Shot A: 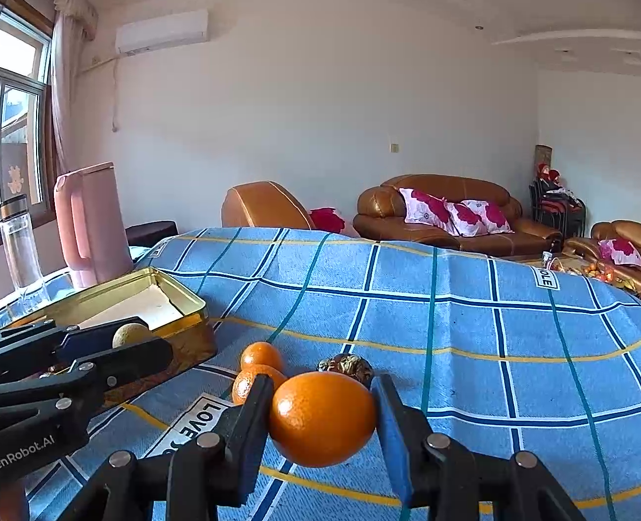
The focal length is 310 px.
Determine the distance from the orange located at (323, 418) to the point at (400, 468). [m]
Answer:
0.03 m
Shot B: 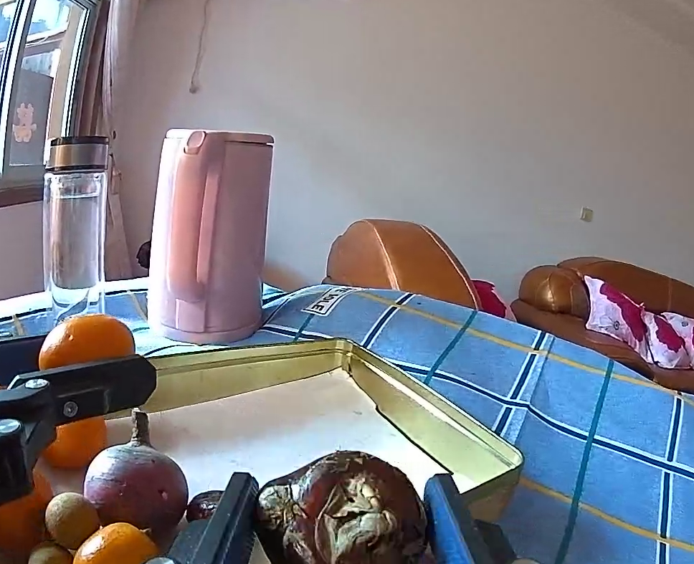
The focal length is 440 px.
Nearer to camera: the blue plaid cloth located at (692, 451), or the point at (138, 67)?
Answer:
the blue plaid cloth located at (692, 451)
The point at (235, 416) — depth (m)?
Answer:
0.30 m
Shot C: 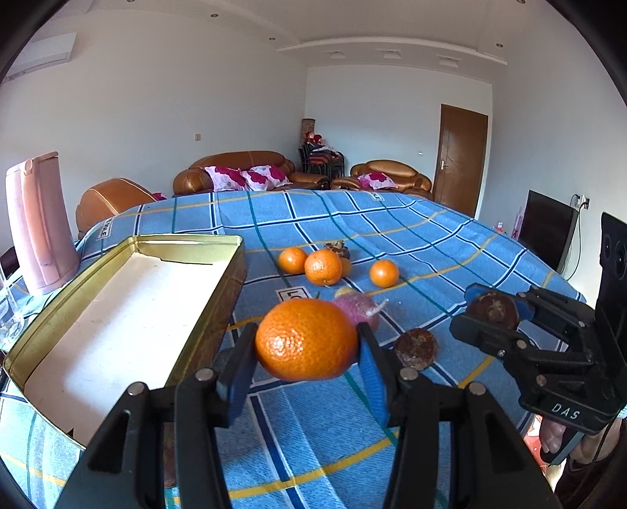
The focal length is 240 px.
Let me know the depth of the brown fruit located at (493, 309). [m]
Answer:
0.12 m
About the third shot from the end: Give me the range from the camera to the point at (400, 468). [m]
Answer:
0.07 m
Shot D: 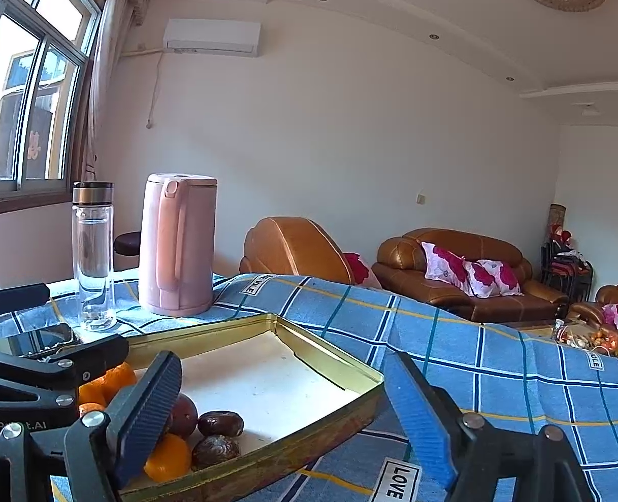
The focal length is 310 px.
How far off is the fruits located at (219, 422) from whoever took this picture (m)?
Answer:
0.22 m
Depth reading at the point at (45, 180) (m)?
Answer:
1.37 m
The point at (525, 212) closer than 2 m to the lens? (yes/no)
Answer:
no
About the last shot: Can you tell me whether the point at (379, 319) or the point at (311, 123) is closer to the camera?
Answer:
the point at (379, 319)
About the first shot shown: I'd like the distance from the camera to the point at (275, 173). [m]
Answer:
2.53 m
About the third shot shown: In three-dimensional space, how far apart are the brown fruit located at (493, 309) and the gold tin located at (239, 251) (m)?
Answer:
0.25 m
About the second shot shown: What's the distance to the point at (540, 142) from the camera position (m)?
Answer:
2.51 m
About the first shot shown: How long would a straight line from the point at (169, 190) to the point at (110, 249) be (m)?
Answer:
2.10 m
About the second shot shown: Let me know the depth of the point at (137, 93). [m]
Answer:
2.25 m
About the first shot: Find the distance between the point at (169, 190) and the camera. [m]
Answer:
2.28 m
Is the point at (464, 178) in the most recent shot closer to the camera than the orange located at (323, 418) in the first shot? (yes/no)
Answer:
no
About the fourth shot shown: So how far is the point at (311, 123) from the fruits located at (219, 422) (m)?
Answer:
2.60 m
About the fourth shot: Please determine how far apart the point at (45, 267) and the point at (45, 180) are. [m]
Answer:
0.55 m
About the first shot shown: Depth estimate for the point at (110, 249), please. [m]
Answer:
0.46 m
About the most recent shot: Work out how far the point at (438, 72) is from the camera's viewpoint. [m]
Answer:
2.69 m
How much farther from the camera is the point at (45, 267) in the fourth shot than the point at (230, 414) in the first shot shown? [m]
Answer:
1.26 m
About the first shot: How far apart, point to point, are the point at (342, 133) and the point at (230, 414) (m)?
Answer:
2.80 m
